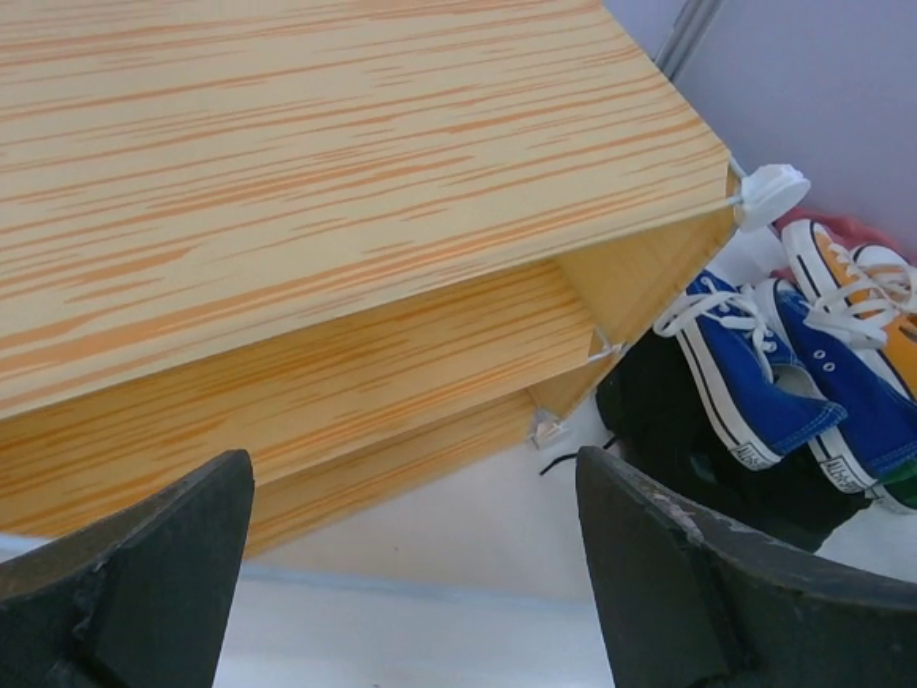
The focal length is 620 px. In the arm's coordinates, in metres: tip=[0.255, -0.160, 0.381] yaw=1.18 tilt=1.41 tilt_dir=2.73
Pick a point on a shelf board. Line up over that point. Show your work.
Shelf board: pixel (318, 394)
Spot straight below the gripper: (339, 650)
Error right in the picture ≈ -0.028 m
Error up in the picture ≈ 0.131 m
Picture right, in the arm's axes = (cos(yaw), sin(yaw)) = (cos(1.18), sin(1.18)) = (0.381, 0.925)
Picture up, in the arm's axes = (-sin(yaw), cos(yaw)) = (-0.925, 0.381)
Move = error right * picture right + error up * picture up = -0.028 * (0.381, 0.925) + 0.131 * (-0.925, 0.381) = (-0.132, 0.024) m
New position = tip + move = (0.255, -0.160) + (-0.132, 0.024) = (0.123, -0.136) m
Length of the move = sqrt((-0.132)^2 + 0.024^2) = 0.134 m
Lined up before the move (within 0.02 m)? 0.134 >= 0.02, so no
